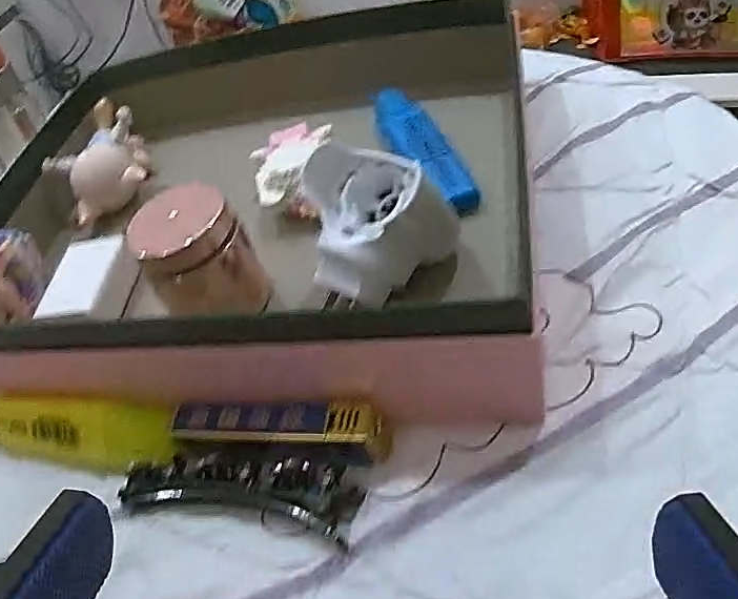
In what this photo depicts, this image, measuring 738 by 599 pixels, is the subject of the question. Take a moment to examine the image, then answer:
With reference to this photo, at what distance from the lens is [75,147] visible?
387 mm

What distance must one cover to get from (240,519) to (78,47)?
4.413ft

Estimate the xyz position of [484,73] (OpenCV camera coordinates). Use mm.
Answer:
(67, -134, 362)

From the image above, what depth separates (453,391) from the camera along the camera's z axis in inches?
8.22

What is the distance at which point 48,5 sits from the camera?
117.0 centimetres

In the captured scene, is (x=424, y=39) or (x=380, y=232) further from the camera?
(x=424, y=39)

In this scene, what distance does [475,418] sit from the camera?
218mm

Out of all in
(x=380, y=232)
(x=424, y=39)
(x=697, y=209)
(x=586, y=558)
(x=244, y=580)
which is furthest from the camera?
(x=424, y=39)

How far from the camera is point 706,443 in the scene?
0.624ft

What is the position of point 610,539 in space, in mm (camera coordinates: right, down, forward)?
(73, 73, 178)

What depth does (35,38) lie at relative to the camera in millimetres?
1222

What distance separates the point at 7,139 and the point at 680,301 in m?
1.252

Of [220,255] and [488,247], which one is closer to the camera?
[220,255]

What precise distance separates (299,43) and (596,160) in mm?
191

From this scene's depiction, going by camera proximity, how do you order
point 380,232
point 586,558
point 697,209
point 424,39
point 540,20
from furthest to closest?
point 540,20 → point 424,39 → point 697,209 → point 380,232 → point 586,558

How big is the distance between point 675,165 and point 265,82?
0.819ft

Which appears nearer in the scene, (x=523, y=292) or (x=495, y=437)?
(x=523, y=292)

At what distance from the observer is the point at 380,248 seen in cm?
23.9

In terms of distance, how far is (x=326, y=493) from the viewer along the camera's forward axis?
0.681ft

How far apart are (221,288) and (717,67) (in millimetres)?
970

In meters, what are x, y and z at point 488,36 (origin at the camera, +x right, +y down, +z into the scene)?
(0.068, -0.152, 0.348)

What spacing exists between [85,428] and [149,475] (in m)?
0.037

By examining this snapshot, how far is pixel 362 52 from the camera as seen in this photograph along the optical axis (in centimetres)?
36.9
